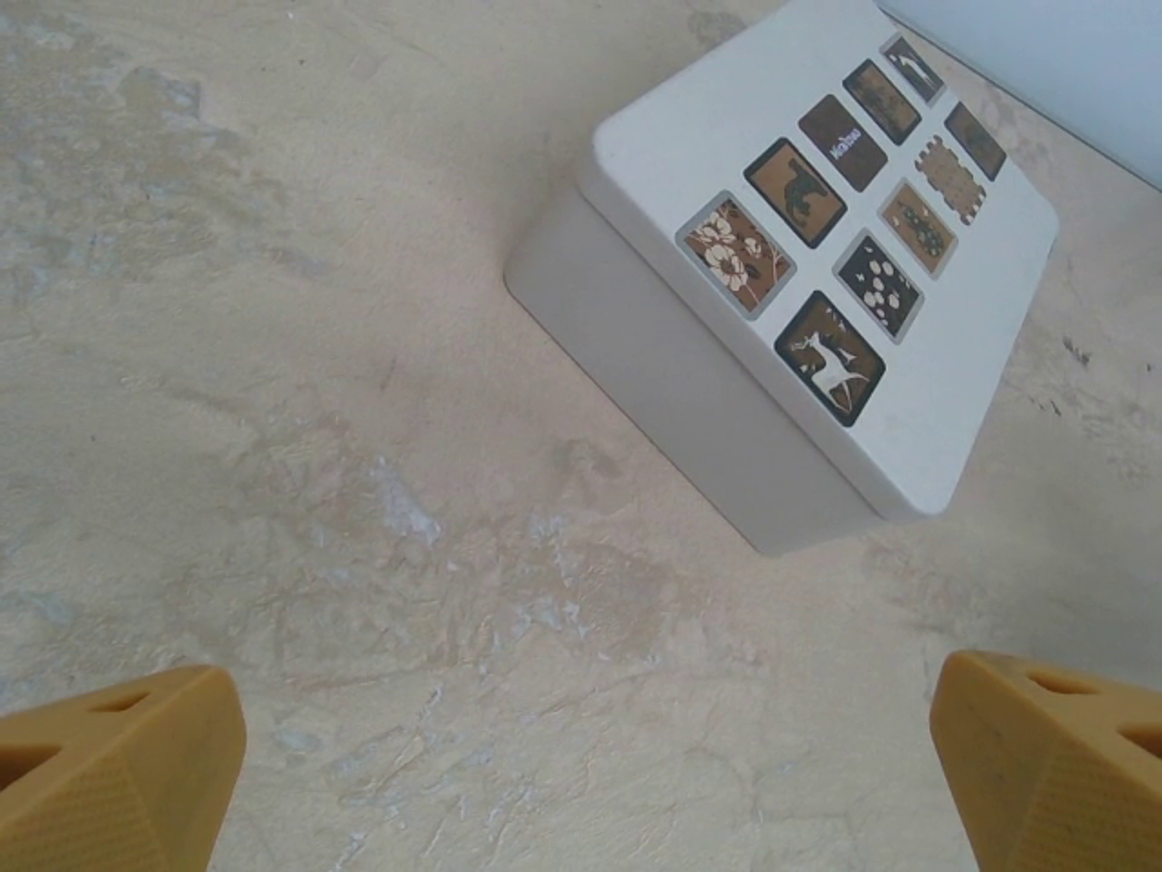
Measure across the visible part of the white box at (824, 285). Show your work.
Real size ≈ 17.6 cm
Endpoints: (644, 96), (974, 442)
Apparent size = √((974 - 644)² + (442 - 96)²) = 478 px
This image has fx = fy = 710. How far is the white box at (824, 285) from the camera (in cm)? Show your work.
Depth = focal length × real size / apparent size = 710 × 17.6 / 478 = 26.1 cm
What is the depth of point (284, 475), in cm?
23.1
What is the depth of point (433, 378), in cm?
26.7
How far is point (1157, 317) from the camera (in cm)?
59.6
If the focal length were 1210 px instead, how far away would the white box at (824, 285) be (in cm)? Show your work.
Depth = focal length × real size / apparent size = 1210 × 17.6 / 478 = 44.6 cm
